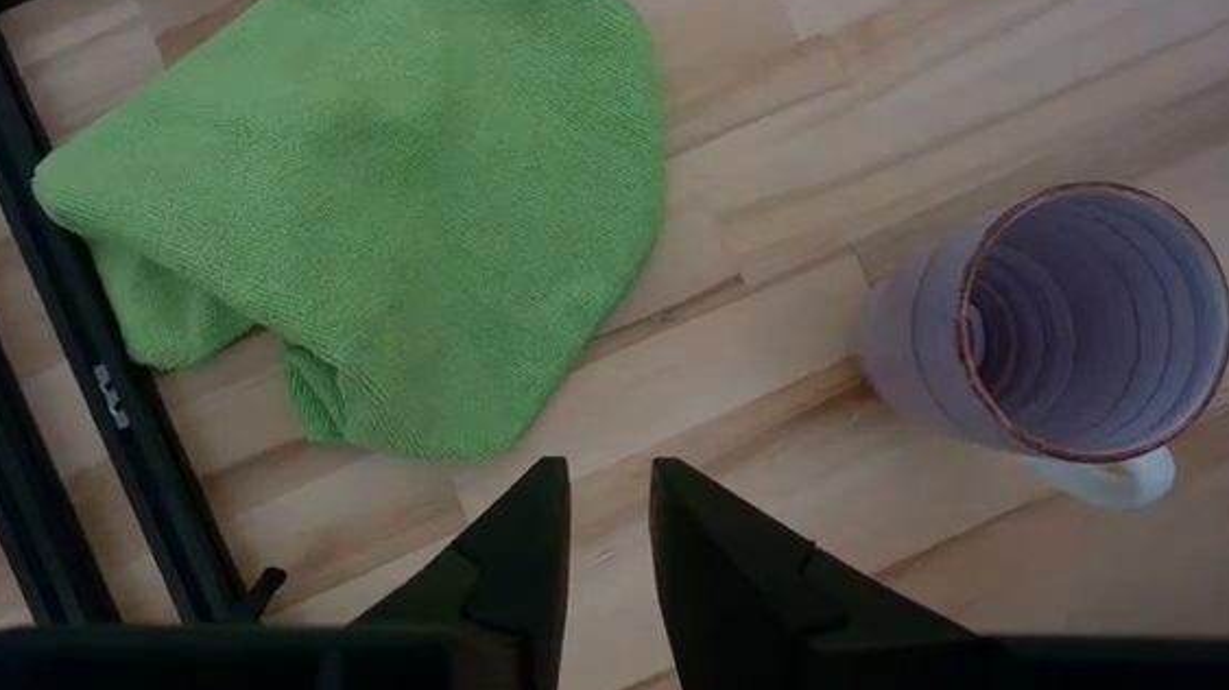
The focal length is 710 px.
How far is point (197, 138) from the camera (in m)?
0.270
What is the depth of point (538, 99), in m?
0.309
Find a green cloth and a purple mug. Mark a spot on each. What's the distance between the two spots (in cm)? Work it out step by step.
Green cloth: pixel (367, 186), depth ≈ 28.0 cm
Purple mug: pixel (1048, 332), depth ≈ 27.5 cm
Difference in the image plane ≈ 27.5 cm
Depth difference = 28.0 - 27.5 = 0.5 cm
Total distance = √(difference in the image plane² + depth difference²) = √(27.5² + 0.5²) = 27.5 cm
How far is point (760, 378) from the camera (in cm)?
31.7
